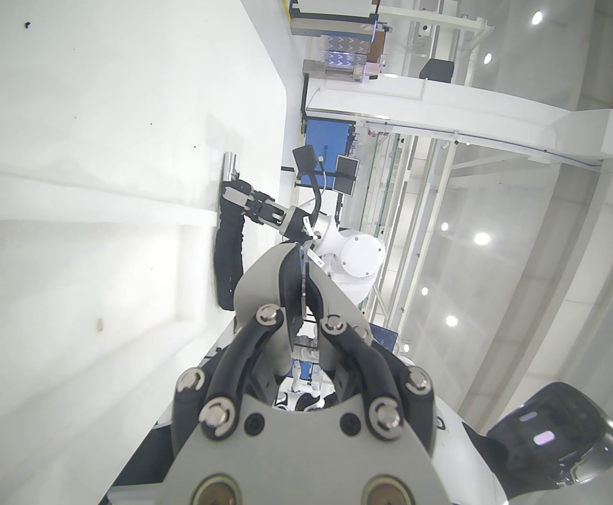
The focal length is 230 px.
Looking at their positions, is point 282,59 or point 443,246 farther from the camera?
point 443,246

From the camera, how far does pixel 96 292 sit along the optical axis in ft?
0.590

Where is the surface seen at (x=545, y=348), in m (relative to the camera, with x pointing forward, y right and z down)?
(3.336, 3.945, 1.422)

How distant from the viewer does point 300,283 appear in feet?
0.410

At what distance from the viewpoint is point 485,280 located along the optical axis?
3.918m

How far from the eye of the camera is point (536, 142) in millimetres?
2954

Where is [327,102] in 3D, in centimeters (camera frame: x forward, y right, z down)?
(378.5, 48.1, -265.6)

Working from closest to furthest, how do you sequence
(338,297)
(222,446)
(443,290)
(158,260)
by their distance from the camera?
(222,446), (338,297), (158,260), (443,290)

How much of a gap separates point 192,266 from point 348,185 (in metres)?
2.419

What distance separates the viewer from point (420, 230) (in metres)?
4.728

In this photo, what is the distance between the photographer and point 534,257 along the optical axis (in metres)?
3.360

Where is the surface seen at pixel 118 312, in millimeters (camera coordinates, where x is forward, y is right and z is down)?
(202, -165, 49)

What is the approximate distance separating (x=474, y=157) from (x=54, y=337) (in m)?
5.560

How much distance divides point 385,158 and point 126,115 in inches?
206.01

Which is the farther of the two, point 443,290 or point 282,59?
point 443,290

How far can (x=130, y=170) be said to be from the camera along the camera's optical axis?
0.678ft

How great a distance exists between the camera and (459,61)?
3483mm

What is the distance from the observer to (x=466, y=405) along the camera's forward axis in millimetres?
4165

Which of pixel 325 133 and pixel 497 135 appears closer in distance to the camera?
pixel 497 135

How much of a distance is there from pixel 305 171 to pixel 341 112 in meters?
4.252

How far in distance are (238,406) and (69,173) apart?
204 millimetres

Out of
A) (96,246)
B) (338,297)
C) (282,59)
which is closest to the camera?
(338,297)

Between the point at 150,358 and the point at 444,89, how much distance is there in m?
4.644
